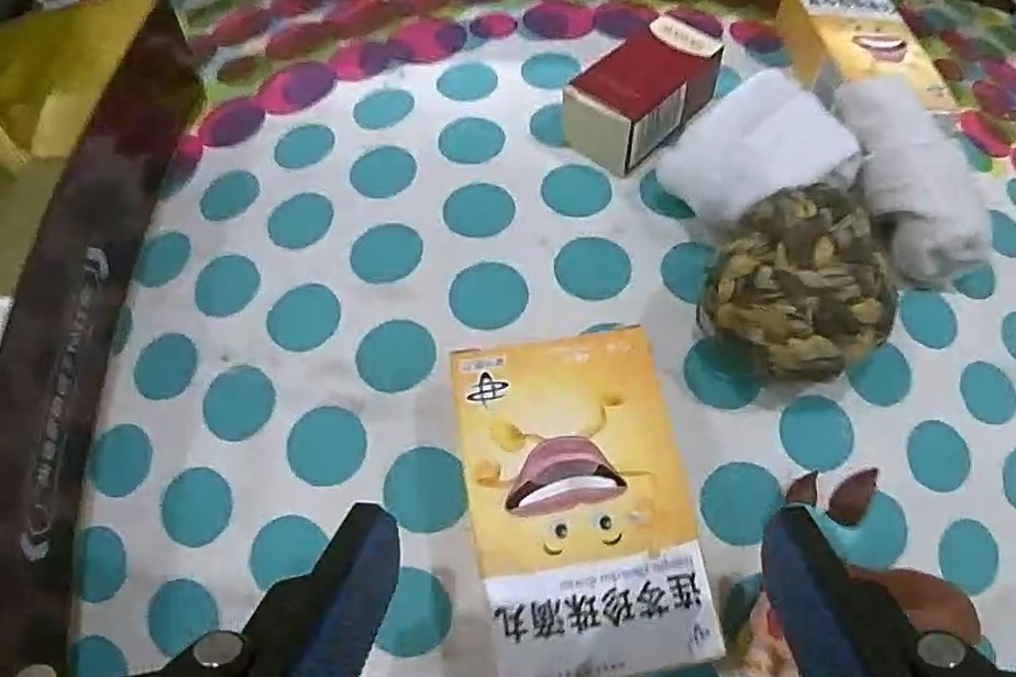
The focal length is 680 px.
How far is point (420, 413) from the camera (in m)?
0.190
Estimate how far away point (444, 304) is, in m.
0.207
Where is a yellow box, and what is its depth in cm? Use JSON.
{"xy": [580, 502], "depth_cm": 15.0}
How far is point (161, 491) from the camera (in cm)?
17.1
